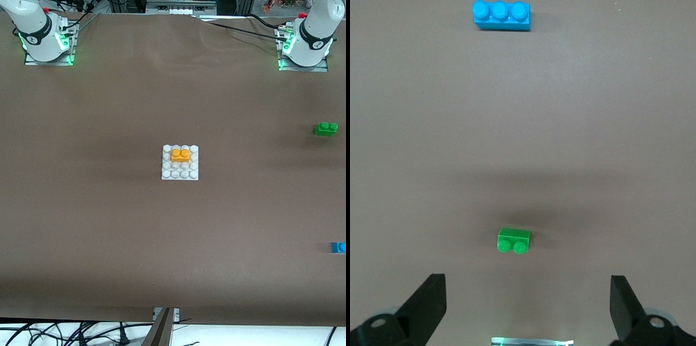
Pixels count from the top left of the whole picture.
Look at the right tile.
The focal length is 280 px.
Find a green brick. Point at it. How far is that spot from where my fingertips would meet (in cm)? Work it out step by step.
Where the fingertips would meet: at (529, 281), depth: about 16.4 cm
Green brick: at (513, 240), depth: about 56.0 cm
Forward = object depth - fingertip depth = 56.0 - 16.4 = 39.6 cm
Right of the fingertips: about -5.6 cm
Down from the fingertips: about 6.7 cm
Total distance = sqrt(forward^2 + right^2 + down^2) = sqrt(39.6^2 + (-5.6)^2 + 6.7^2) = 40.6 cm
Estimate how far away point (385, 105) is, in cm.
53.6
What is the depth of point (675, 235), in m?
0.601
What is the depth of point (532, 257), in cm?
61.3
